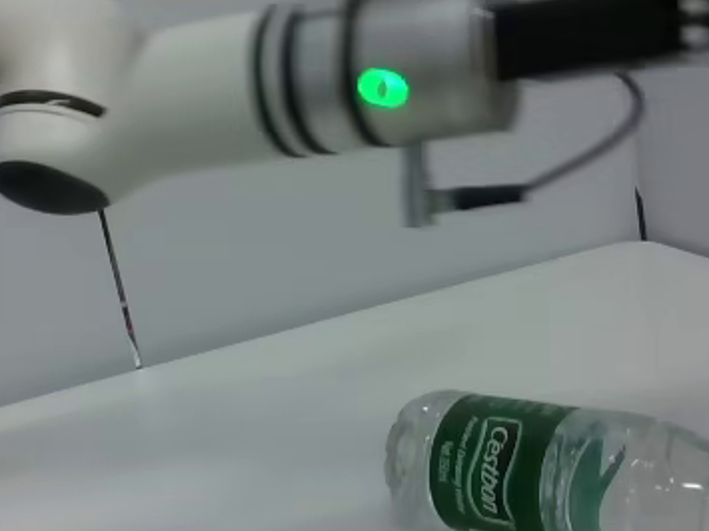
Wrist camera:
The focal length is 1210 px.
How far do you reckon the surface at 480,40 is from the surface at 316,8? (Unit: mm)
Around 65 mm, point to point.

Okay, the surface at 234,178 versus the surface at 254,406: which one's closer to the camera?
Looks like the surface at 254,406.

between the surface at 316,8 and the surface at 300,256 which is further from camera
Looks like the surface at 300,256.

